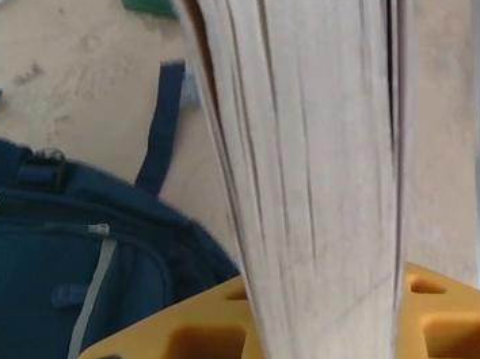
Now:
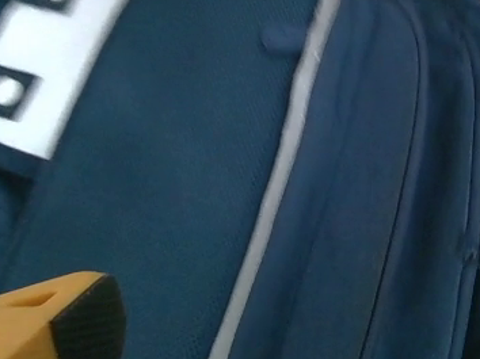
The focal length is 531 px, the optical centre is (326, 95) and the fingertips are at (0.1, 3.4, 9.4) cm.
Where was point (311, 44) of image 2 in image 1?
[87, 298]
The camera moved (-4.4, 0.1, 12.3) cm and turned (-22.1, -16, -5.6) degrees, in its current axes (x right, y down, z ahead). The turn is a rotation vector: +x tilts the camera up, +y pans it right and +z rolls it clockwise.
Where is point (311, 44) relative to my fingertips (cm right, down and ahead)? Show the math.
Same point in image 1: (87, 298)
Lens distortion: too large to triangulate
Depth by eye ≈ 22.9 cm
Right of the camera = (x − centre x) × depth ÷ focal length = (311 − 326) × 22.9 ÷ 531 = -0.6 cm
Down from the camera = (y − centre y) × depth ÷ focal length = (44 − 95) × 22.9 ÷ 531 = -2.2 cm
From the fingertips = (right, down, depth) − fingertips = (-0.6, -2.2, 22.9) − (0.1, 3.4, 9.4) = (-0.7, -5.6, 13.5) cm
If I closed now, would that point be between the fingertips? no
